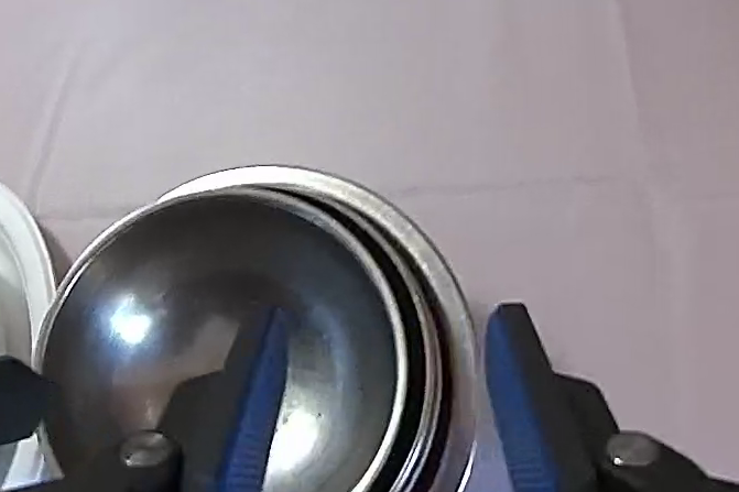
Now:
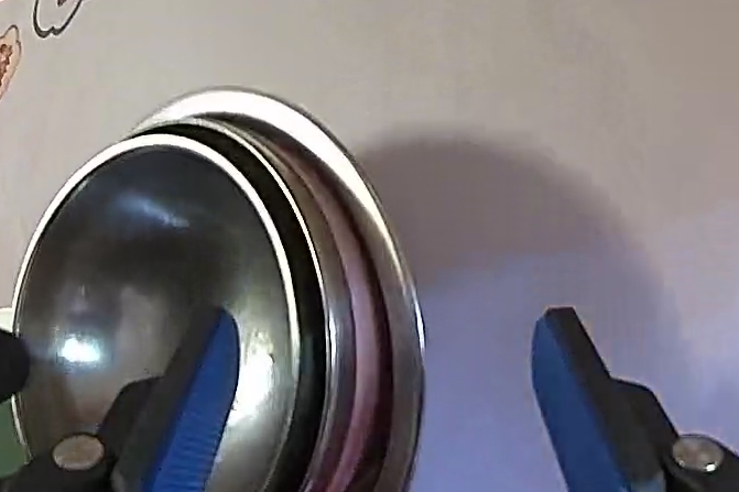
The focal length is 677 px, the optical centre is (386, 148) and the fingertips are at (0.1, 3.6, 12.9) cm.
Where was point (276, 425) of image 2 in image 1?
out of view
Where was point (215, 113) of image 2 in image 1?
[365, 214]
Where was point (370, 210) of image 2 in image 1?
[470, 367]
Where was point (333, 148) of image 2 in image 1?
[456, 302]
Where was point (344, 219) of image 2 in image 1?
[441, 362]
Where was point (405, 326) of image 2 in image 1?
[458, 472]
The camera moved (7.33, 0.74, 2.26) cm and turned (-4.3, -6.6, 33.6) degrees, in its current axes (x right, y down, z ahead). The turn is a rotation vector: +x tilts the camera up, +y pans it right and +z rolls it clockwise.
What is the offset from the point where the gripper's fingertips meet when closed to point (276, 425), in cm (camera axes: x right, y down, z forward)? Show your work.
Match in image 1: out of view, so can't triangulate
Depth by eye ≈ 12.9 cm
Right of the camera ≈ -2.2 cm
Down from the camera ≈ 5.7 cm
From the fingertips = (right, down, depth) - fingertips = (-2.2, 5.7, 12.9) - (0.1, 3.6, 12.9) = (-2.3, 2.1, 0.0) cm
Between the fingers? no
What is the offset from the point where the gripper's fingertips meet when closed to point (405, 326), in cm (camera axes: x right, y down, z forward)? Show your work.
Match in image 1: (458, 472)
Lens distortion: too large to triangulate
Depth by eye ≈ 13.8 cm
Right of the camera = (x - centre x) * depth / focal length = (405 - 386) * 13.8 / 677 = 0.4 cm
Down from the camera = (y - centre y) * depth / focal length = (326 - 148) * 13.8 / 677 = 3.6 cm
From the fingertips = (right, down, depth) - fingertips = (0.4, 3.6, 13.8) - (0.1, 3.6, 12.9) = (0.3, 0.0, 0.9) cm
Between the fingers? maybe
